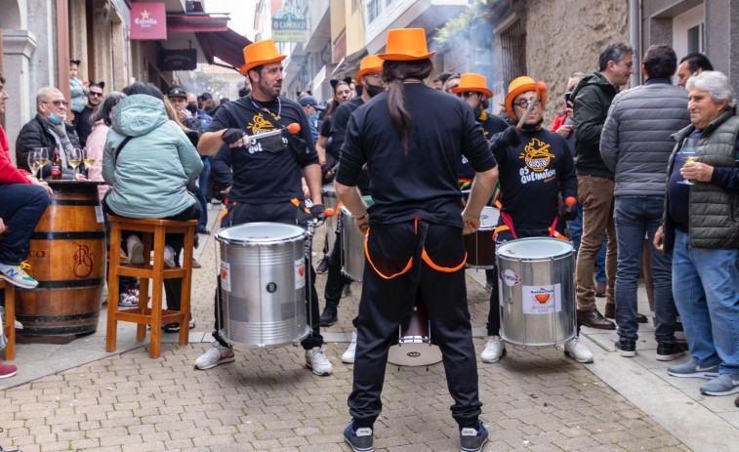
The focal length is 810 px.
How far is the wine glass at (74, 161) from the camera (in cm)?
680.1
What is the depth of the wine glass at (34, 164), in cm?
592.2
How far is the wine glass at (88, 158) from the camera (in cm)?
693.8
